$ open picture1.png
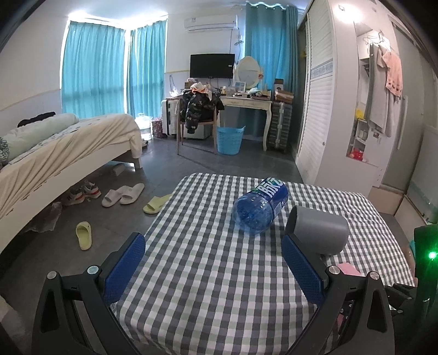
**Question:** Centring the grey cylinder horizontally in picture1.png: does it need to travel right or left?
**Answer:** left

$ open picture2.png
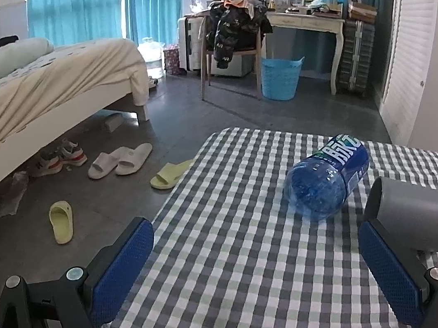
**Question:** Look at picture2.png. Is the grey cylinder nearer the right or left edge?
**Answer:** right

